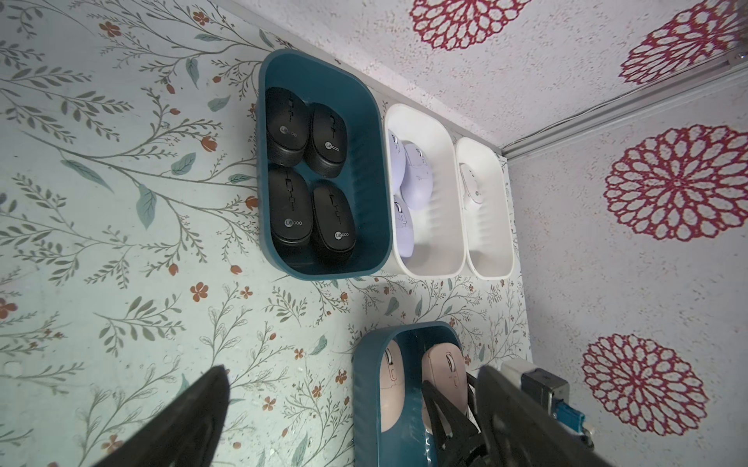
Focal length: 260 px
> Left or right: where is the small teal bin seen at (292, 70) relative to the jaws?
left
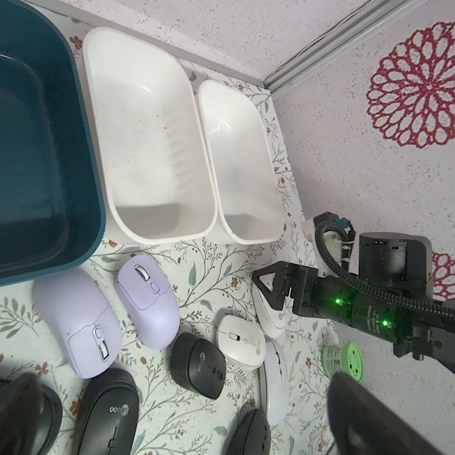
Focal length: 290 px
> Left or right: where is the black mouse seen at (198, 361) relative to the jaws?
right
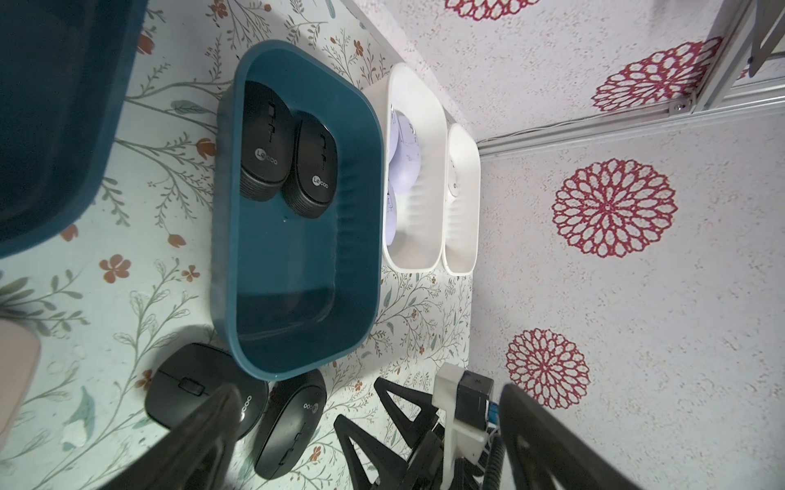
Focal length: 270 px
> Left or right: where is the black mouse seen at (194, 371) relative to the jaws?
left
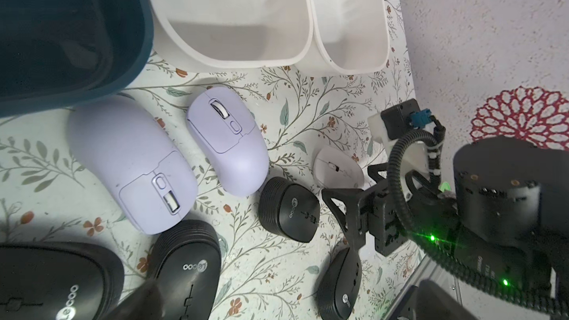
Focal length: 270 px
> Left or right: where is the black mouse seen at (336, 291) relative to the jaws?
right
